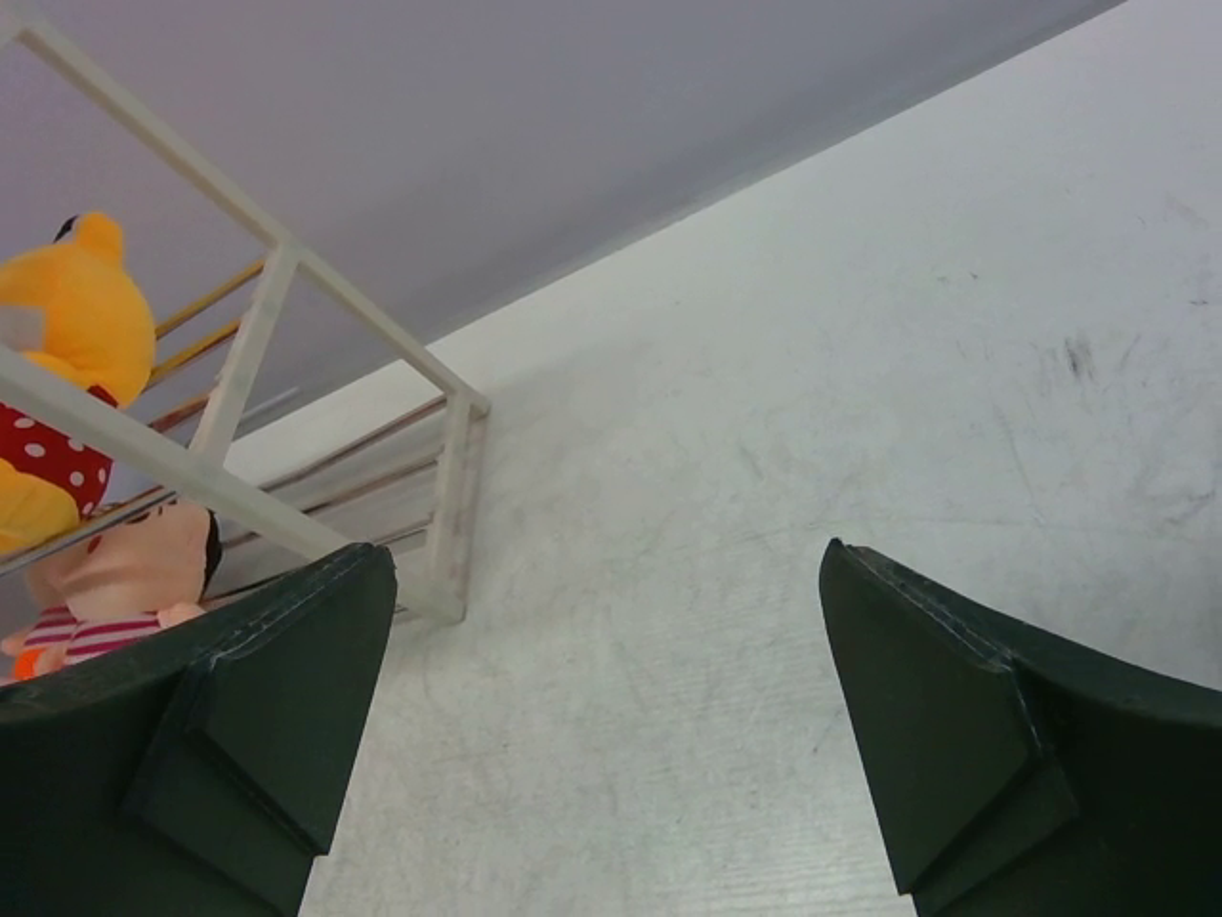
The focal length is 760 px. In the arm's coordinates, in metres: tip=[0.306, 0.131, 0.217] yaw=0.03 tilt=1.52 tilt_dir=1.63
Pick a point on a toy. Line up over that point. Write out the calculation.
Toy: at (73, 314)
Going straight down, the gripper lands at: (905, 783)
Offset right in the picture ≈ -0.323 m
Offset up in the picture ≈ 0.231 m
Picture right, in the arm's axes = (cos(yaw), sin(yaw)) = (cos(0.03), sin(0.03)) = (1.000, 0.030)
Picture up, in the arm's axes = (-sin(yaw), cos(yaw)) = (-0.030, 1.000)
Move = offset right * picture right + offset up * picture up = -0.323 * (1.000, 0.030) + 0.231 * (-0.030, 1.000) = (-0.330, 0.221) m
New position = tip + move = (0.306, 0.131) + (-0.330, 0.221) = (-0.024, 0.352) m
Length of the move = sqrt((-0.330)^2 + 0.221^2) = 0.397 m
Lined up already (within 0.02 m)? 0.397 >= 0.02, so no
